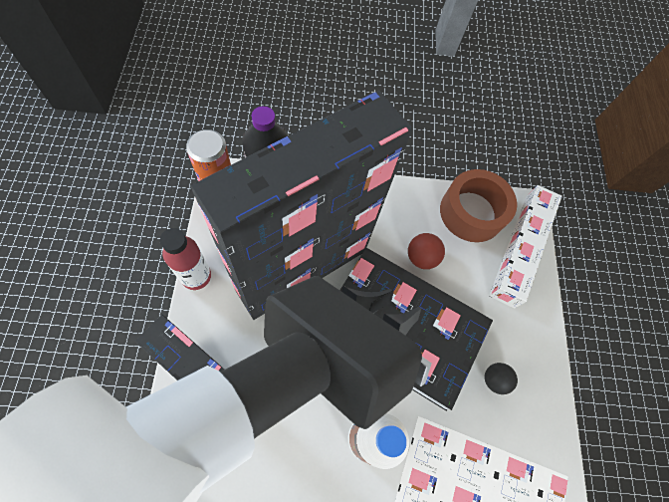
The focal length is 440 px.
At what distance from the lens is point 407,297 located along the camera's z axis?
2.123 ft

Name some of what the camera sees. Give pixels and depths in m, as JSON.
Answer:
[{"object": "bottle", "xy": [185, 259], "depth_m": 0.553}, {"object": "ball", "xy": [501, 378], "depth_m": 0.595}, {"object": "box", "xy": [526, 247], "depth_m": 0.675}]

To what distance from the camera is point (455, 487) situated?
57.7 centimetres

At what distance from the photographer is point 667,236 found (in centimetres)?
167.7

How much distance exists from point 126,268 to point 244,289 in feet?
3.691

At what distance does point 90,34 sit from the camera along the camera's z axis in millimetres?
1511

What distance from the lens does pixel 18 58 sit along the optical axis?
1438mm

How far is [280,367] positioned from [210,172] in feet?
1.401

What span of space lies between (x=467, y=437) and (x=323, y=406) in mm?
200

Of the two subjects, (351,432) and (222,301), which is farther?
(222,301)

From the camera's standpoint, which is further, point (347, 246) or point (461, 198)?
point (461, 198)

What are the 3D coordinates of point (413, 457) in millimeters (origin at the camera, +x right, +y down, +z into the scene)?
(105, 275, 586)

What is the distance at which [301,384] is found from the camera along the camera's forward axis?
0.812 ft

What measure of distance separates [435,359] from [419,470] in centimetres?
14.6

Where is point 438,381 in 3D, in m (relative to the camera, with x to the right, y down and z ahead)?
(0.142, 0.179, 0.604)

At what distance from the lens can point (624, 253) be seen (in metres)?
1.634

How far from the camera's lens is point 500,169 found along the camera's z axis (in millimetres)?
1732

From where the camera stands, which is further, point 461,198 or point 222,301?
point 461,198
